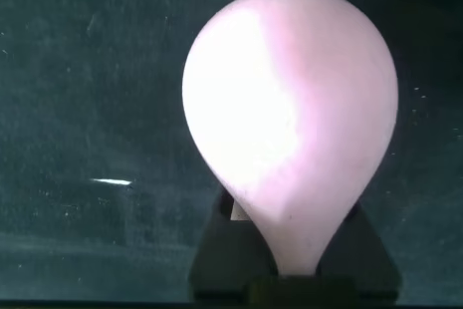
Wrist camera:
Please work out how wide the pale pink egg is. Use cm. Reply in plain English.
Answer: In reality, the pale pink egg is 5.6cm wide.
